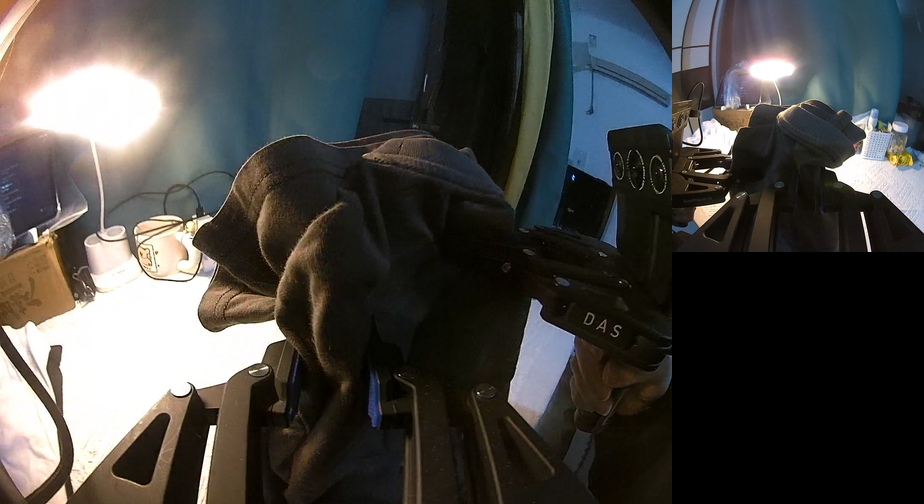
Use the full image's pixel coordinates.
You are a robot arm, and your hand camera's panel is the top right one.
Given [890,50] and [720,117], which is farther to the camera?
[720,117]

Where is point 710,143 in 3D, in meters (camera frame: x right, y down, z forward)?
(-0.371, 0.071, 0.438)

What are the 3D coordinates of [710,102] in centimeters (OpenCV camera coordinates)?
(-50.9, -13.8, 60.3)

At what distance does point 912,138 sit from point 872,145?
0.340 metres

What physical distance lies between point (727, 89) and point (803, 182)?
22.55 inches

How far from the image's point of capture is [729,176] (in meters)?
0.123

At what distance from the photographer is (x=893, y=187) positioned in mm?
259

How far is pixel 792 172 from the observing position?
9.7 cm

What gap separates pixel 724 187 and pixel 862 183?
344mm

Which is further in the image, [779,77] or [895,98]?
[779,77]

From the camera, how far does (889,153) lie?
0.357m

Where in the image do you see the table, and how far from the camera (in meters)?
[891, 183], 0.273 meters

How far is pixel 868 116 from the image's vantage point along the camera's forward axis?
0.412 metres

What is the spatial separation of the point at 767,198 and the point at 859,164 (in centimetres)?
40.0

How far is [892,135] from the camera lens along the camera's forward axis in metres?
0.336

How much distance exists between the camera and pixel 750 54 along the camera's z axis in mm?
543

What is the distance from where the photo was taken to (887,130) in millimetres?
359

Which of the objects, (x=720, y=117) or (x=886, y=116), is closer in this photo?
(x=886, y=116)
